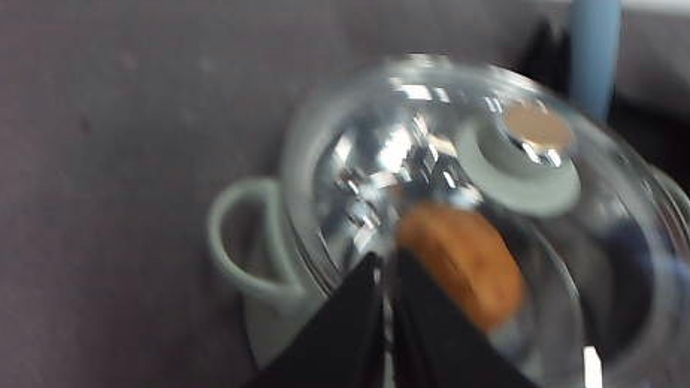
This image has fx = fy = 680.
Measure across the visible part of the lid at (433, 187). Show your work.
Physical span ≈ 23.9 cm
Endpoints: (296, 118), (683, 315)
Apparent span = √((683 − 296)² + (315 − 118)²) = 434 px
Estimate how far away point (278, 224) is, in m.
0.35
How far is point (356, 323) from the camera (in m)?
0.10
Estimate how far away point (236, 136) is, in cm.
56.4
